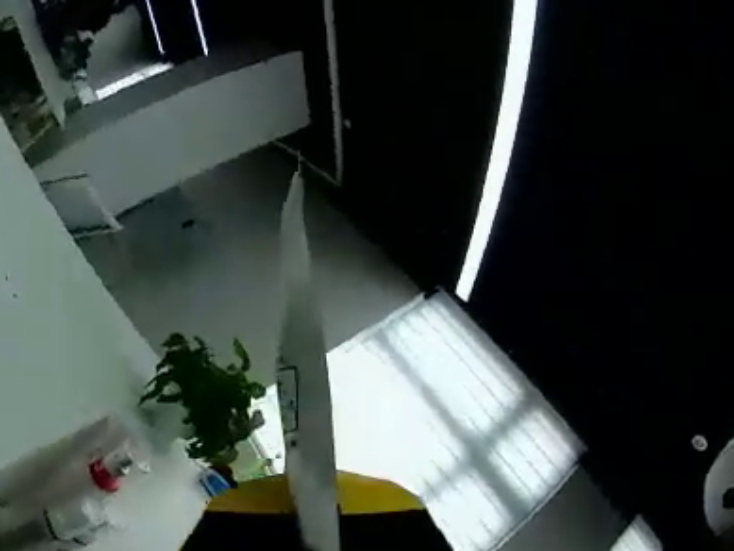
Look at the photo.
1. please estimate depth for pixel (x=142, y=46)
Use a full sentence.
Relative to the camera, pixel (x=142, y=46) sits at a depth of 4.669 meters.
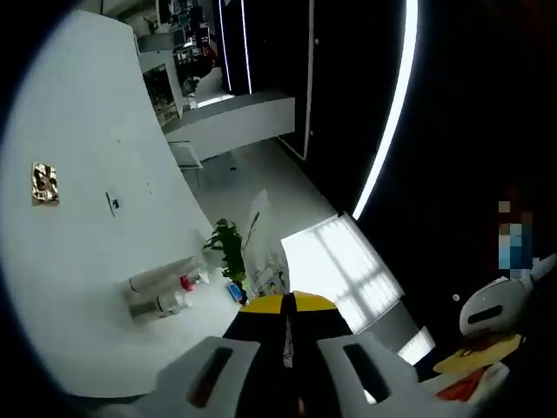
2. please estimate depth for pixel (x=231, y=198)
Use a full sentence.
Relative to the camera, pixel (x=231, y=198) sits at a depth of 3.189 meters.
